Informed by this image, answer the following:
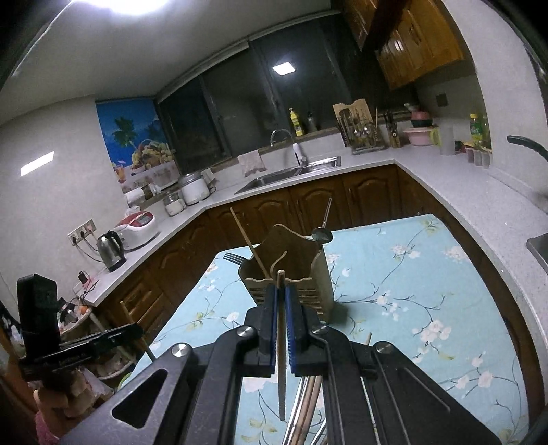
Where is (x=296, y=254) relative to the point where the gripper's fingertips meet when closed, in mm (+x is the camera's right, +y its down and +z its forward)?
(33, 0, 256)

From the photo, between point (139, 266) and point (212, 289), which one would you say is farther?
point (139, 266)

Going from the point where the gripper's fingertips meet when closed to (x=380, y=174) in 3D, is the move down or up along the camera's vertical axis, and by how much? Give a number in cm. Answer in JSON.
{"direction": "up", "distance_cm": 41.0}

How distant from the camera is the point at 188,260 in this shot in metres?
1.40

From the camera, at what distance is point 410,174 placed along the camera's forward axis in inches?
31.97

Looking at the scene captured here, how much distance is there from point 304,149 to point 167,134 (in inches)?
66.70

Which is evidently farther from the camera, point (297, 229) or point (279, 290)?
point (297, 229)

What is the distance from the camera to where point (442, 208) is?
526 mm

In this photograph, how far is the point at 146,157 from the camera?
1.81m

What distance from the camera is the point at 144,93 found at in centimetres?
167.0

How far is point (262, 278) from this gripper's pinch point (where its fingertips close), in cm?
28.8

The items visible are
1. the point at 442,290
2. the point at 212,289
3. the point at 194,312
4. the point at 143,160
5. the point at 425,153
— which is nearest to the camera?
the point at 442,290

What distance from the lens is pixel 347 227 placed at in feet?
4.56

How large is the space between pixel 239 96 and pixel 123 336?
2232 millimetres

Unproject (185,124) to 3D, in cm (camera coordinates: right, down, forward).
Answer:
(-108.4, -128.8, 204.5)

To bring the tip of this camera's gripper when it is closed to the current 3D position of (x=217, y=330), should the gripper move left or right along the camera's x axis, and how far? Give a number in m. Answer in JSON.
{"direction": "left", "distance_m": 0.141}

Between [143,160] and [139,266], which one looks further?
[143,160]

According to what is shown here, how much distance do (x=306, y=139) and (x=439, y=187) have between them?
4.363 ft

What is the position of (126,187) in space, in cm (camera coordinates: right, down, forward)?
(-143.7, -45.1, 157.5)

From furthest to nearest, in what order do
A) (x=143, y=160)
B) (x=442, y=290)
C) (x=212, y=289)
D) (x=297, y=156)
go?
(x=143, y=160)
(x=297, y=156)
(x=212, y=289)
(x=442, y=290)

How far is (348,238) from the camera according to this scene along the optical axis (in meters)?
0.60

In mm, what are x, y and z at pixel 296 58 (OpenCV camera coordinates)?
(172, -1651, 1452)

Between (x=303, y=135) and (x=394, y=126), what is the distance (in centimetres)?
76.8

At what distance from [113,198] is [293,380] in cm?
182.0

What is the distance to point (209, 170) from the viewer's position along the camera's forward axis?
204.6cm

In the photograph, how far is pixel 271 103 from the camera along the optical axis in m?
1.74

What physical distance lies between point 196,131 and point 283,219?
1.55 meters
